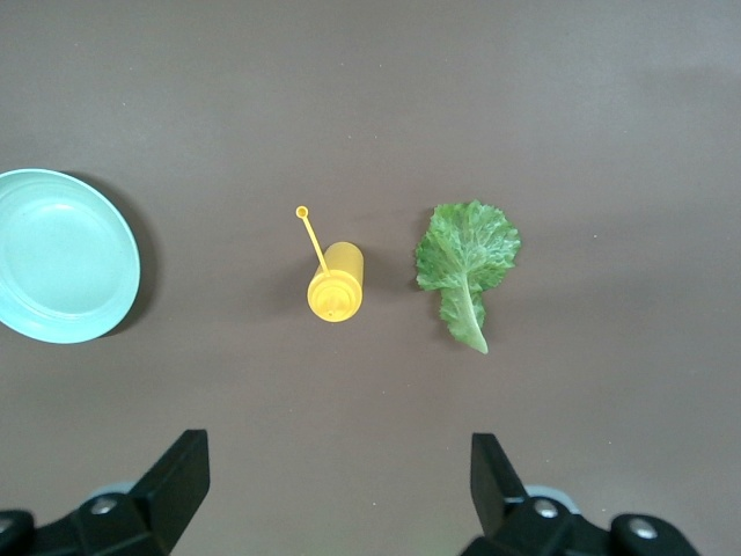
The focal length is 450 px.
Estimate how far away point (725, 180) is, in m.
0.505
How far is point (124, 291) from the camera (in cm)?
51.6
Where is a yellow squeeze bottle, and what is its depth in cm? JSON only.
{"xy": [336, 286], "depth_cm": 37.4}
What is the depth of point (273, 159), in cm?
49.5
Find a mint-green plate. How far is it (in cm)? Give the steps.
Location: (71, 269)
Edge pixels: (70, 176), (70, 342)
Apparent size = 342 − 176 = 166 px
Physical size ≈ 19.2 cm
Depth = focal length × physical size / apparent size = 450 × 19.2 / 166 = 52.0 cm
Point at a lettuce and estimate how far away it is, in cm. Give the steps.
Location: (469, 246)
Edge pixels: (445, 321), (481, 204)
Apparent size = √((481 − 445)² + (321 − 204)²) = 122 px
Physical size ≈ 14.0 cm
Depth = focal length × physical size / apparent size = 450 × 14.0 / 122 = 51.6 cm
